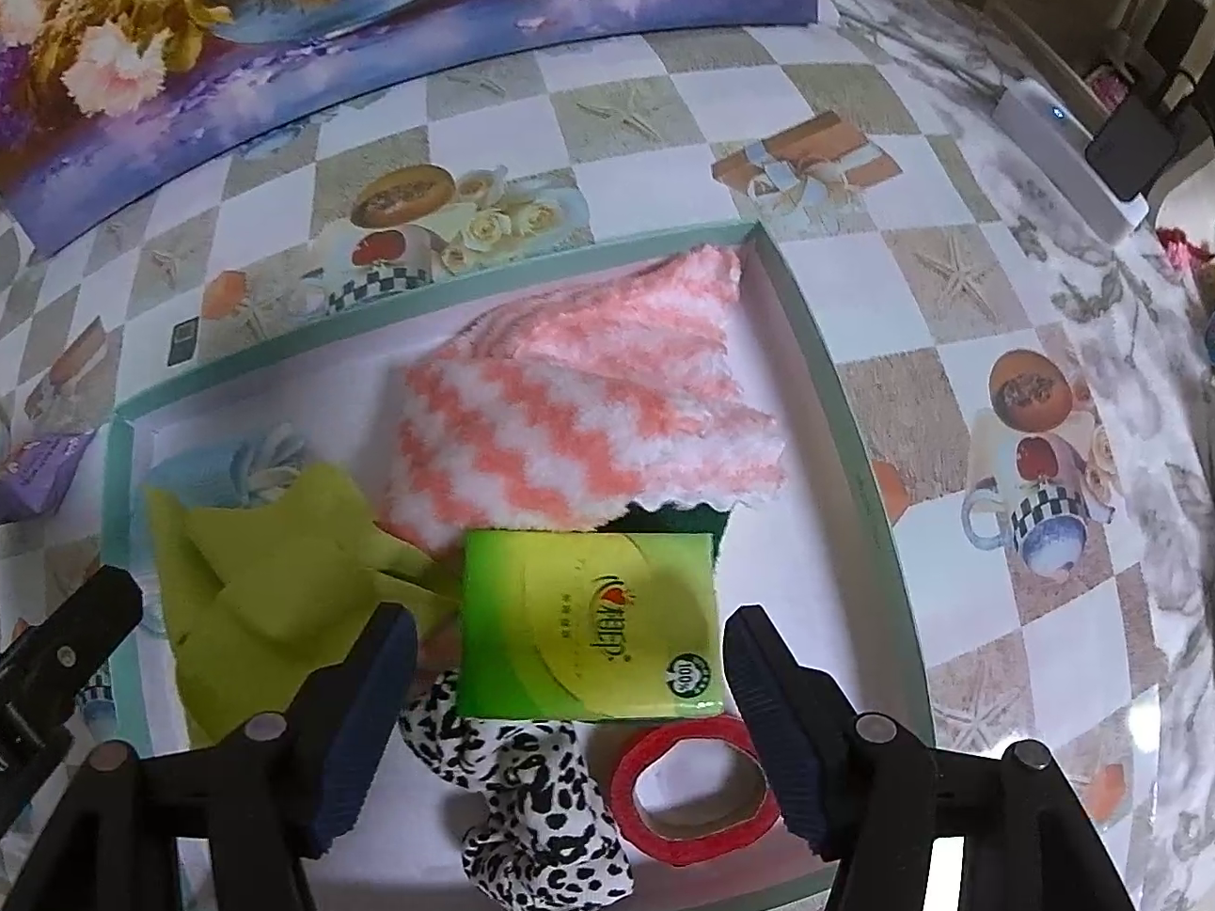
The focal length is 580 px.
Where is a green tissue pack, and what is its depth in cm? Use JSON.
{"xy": [587, 625], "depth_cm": 13.1}
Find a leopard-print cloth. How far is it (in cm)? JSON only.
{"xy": [536, 811], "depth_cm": 12.9}
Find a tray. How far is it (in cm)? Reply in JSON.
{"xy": [836, 399], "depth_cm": 17.7}
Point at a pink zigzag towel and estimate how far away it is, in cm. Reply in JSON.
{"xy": [581, 409], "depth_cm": 13.4}
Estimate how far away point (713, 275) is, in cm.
20.2
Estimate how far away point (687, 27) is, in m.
0.273
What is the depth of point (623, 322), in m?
0.192
